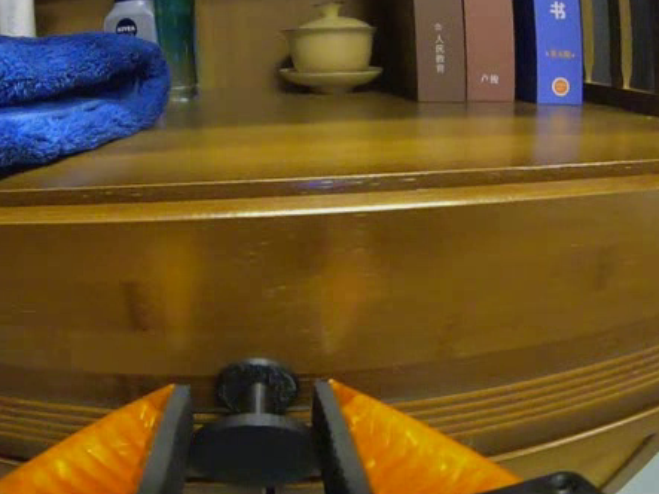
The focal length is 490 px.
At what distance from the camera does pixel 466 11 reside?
291 mm

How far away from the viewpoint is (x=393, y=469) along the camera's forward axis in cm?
9.6

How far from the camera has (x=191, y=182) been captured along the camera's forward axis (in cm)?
13.3

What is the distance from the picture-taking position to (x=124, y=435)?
0.104 m

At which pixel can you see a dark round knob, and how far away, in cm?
[255, 448], 11.7 cm

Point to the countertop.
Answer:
(418, 142)

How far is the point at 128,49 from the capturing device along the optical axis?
22.3cm

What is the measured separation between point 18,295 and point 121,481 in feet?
0.234

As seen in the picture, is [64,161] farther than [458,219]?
Yes

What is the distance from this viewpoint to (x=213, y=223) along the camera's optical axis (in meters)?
0.120

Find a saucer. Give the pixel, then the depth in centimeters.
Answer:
(332, 82), 37.3 centimeters

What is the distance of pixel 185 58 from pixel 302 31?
0.103 meters

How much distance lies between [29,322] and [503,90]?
12.98 inches

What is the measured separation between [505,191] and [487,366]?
0.063 metres

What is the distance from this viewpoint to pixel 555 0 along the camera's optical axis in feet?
0.901

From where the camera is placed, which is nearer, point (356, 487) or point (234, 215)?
point (356, 487)

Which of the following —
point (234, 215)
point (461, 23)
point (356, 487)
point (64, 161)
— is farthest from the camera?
point (461, 23)

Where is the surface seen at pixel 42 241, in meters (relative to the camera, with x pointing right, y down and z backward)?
(-0.077, 0.000, -0.116)

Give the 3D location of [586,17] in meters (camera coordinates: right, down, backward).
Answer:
(0.211, -0.191, -0.300)

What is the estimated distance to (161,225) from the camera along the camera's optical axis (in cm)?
11.9
